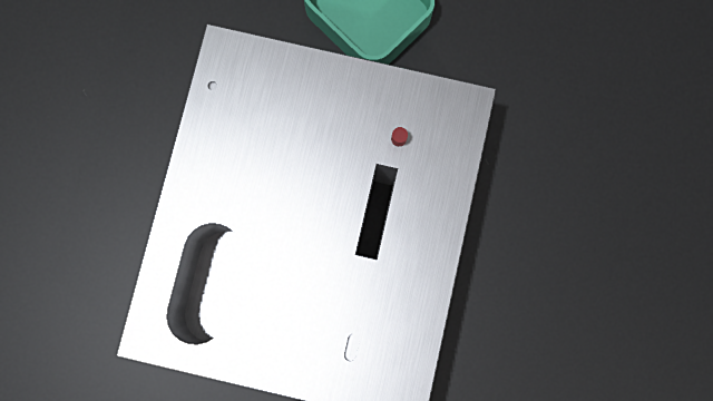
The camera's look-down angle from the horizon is 82 deg.
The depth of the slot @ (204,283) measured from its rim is 5.0 centimeters.
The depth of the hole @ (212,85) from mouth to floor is 0.4 centimeters.
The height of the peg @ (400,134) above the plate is 1.2 centimeters.
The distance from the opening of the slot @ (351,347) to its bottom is 0.4 centimeters.
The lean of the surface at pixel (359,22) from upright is 90 deg.
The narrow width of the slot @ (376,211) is 1.3 centimeters.
